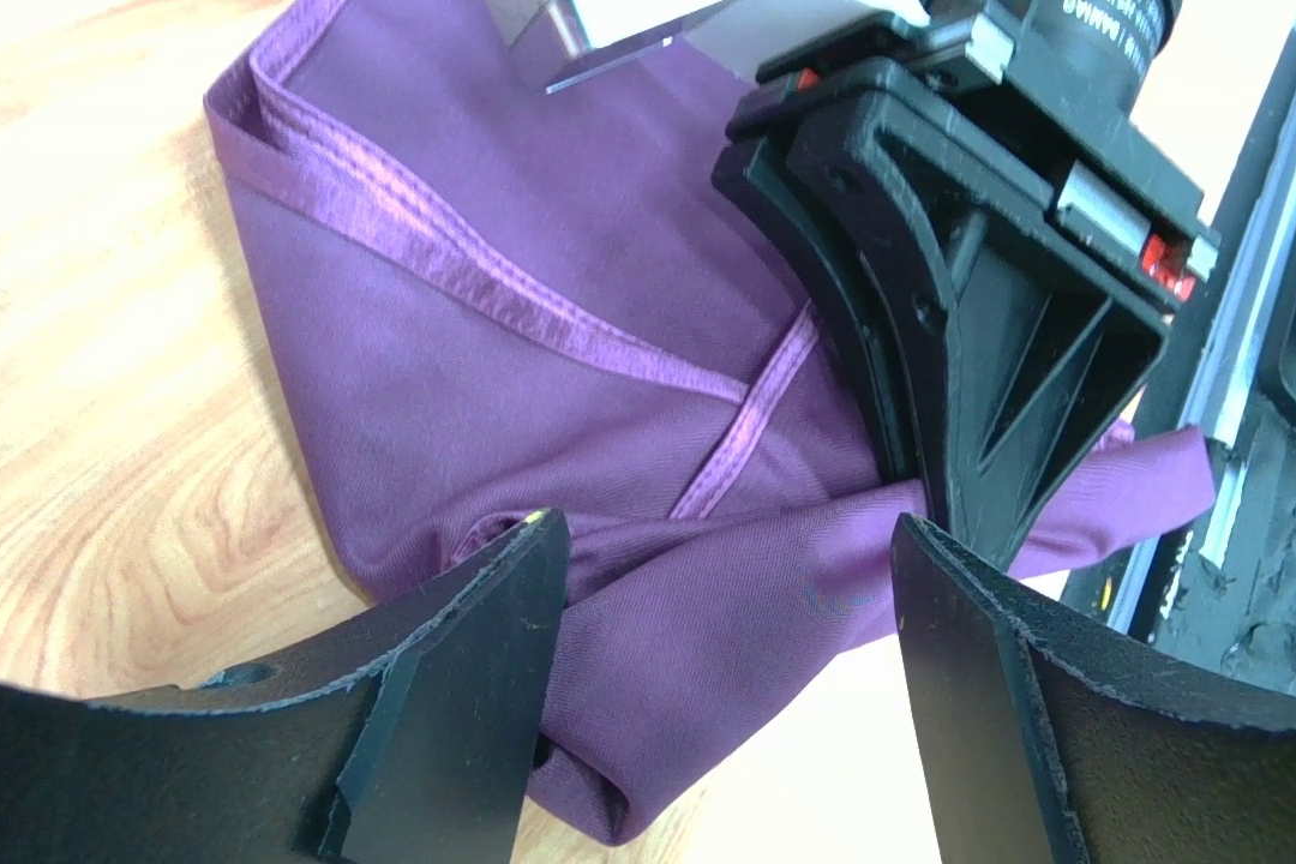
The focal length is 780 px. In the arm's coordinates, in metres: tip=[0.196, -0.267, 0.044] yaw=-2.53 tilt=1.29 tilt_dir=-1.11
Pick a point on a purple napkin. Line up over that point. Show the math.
Purple napkin: pixel (543, 322)
Spot straight below the gripper: (695, 554)
Error right in the picture ≈ -0.034 m
Error up in the picture ≈ 0.054 m
Picture right, in the arm's axes = (cos(yaw), sin(yaw)) = (cos(-2.53), sin(-2.53)) = (-0.819, -0.574)
Picture up, in the arm's axes = (-sin(yaw), cos(yaw)) = (0.574, -0.819)
Move = error right · picture right + error up · picture up = -0.034 · (-0.819, -0.574) + 0.054 · (0.574, -0.819) = (0.059, -0.025) m
Target = tip + move = (0.196, -0.267) + (0.059, -0.025) = (0.255, -0.292) m
Distance to move = √(0.059² + (-0.025)²) = 0.064 m
Already lined up (within 0.02 m)? 0.064 ≥ 0.02, so no
